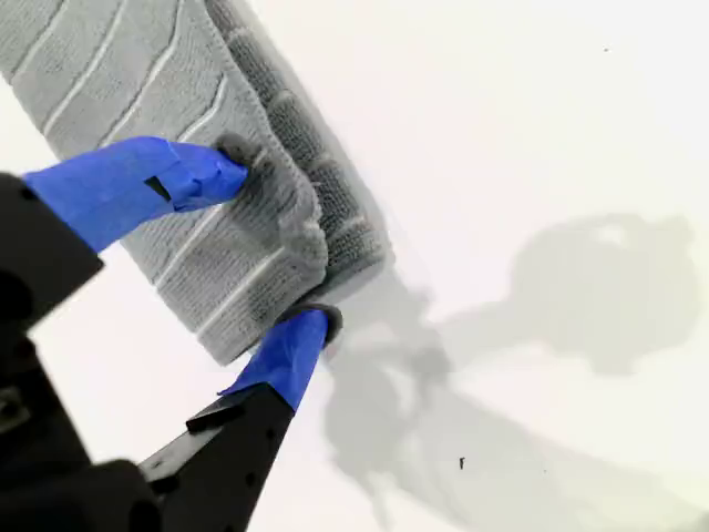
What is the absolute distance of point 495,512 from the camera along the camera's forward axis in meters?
0.174

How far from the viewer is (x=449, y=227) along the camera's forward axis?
0.544 ft

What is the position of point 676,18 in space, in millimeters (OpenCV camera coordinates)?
(86, -67, 134)

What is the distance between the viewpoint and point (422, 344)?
0.176m

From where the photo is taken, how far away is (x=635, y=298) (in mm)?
148

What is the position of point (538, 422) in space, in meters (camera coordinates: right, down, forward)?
(0.059, 0.051, 0.164)

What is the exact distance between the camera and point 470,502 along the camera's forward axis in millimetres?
177

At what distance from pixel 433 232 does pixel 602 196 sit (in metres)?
0.051

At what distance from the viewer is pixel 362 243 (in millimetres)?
173

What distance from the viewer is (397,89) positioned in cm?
16.6

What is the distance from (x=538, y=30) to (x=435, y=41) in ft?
0.101

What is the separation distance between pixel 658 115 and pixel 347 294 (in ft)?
0.365

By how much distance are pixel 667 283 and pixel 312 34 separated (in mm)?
137

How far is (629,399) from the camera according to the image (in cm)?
15.2

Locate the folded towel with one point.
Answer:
(110, 55)
